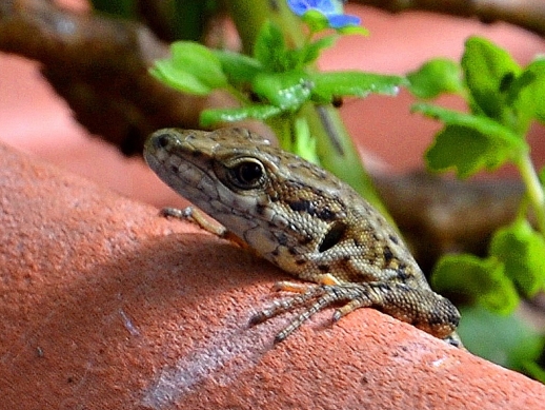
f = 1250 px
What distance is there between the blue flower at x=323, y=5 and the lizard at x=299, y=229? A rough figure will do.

2 cm.

